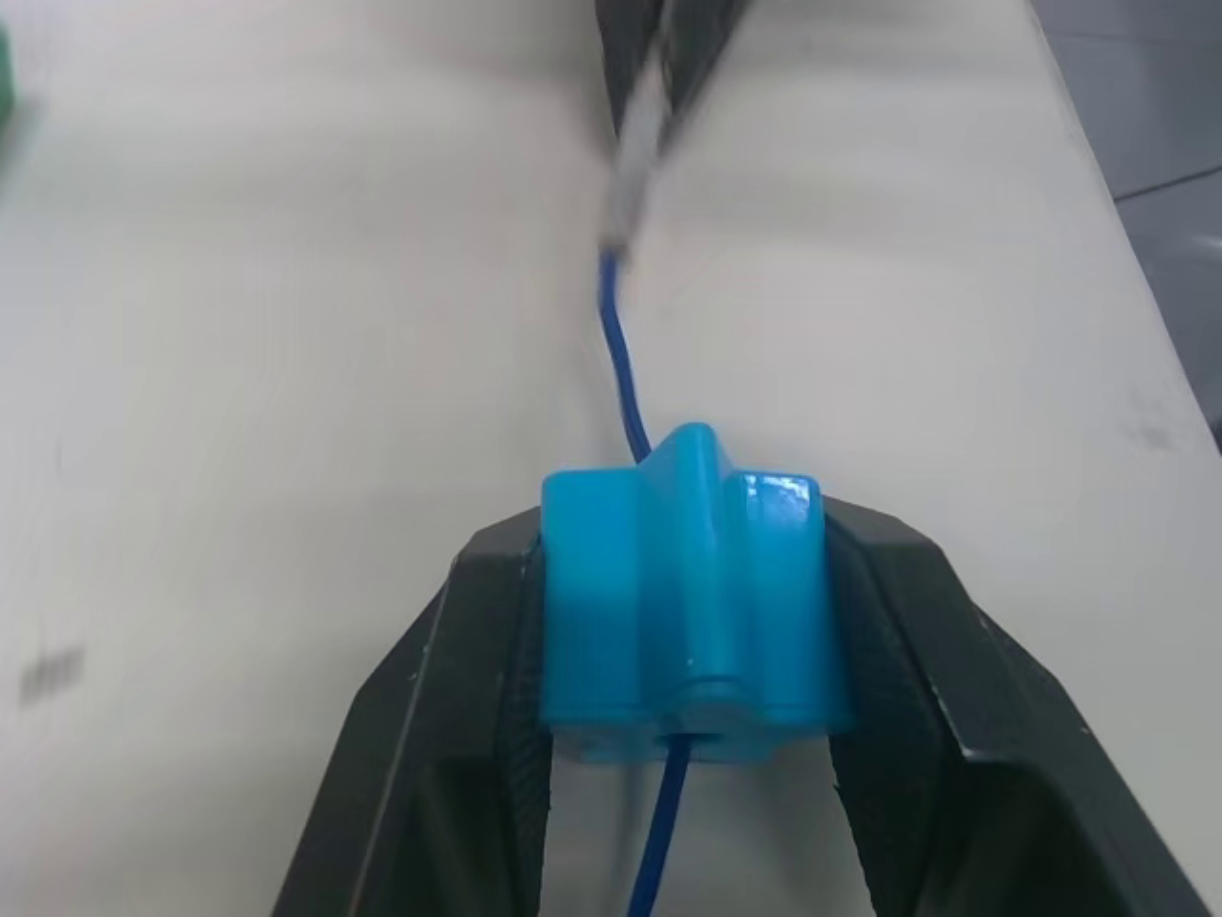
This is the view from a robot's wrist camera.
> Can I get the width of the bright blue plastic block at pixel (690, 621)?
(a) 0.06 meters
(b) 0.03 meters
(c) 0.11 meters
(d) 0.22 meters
(b) 0.03 meters
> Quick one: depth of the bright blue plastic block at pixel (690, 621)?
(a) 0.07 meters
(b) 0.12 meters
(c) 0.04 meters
(a) 0.07 meters
